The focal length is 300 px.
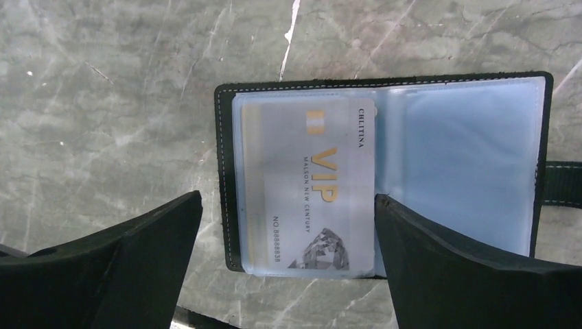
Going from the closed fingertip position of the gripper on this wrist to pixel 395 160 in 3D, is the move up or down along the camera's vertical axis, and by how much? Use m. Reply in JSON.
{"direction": "up", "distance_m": 0.020}

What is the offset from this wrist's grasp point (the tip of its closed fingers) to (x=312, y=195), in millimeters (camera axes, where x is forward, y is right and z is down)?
(-2, 14, -3)

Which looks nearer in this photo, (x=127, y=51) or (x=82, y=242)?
(x=82, y=242)

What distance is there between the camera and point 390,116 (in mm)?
140

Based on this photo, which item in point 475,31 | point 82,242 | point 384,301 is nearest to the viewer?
point 82,242

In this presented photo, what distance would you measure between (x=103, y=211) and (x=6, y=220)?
7.4cm

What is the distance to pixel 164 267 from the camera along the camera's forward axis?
0.110 metres

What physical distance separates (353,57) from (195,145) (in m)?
0.097

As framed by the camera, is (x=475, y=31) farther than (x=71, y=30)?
No

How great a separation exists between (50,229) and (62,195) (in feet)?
0.087

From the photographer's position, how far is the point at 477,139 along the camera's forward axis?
0.136 m

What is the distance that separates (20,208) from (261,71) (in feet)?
0.600

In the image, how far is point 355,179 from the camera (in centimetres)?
14.4

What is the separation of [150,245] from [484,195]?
144 millimetres

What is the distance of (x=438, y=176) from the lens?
141 millimetres

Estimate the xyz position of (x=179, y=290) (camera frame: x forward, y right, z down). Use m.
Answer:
(0.126, -0.050, 0.054)

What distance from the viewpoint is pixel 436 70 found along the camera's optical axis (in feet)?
0.464

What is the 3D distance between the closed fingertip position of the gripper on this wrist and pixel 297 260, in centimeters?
3.3

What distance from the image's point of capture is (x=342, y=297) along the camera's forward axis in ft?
0.547

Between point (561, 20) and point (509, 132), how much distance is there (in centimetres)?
5.3

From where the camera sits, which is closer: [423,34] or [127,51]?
[423,34]

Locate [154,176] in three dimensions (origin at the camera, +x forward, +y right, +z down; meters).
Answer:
(0.173, -0.083, 0.008)

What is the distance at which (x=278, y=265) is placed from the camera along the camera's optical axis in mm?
156

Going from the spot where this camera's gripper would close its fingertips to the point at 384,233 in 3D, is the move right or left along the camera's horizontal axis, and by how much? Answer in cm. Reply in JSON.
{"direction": "right", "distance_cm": 4.4}

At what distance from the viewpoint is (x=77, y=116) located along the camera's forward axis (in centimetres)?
17.5

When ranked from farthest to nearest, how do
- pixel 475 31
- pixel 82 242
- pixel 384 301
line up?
pixel 384 301, pixel 475 31, pixel 82 242

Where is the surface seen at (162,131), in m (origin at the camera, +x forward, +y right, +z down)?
(0.168, -0.076, -0.018)
